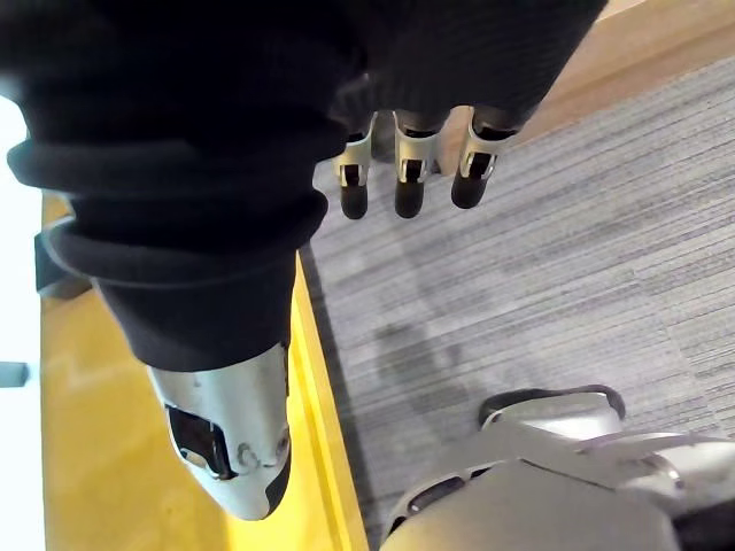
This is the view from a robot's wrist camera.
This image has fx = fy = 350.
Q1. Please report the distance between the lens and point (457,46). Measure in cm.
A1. That's 6.5 cm.

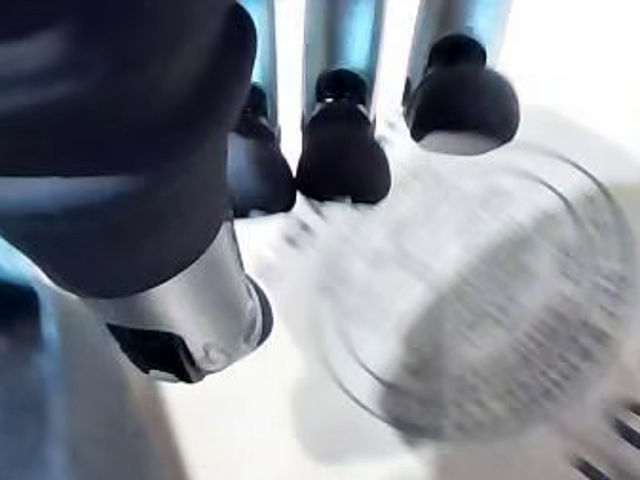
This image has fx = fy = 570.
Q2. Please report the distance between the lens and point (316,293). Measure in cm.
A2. That's 17.4 cm.

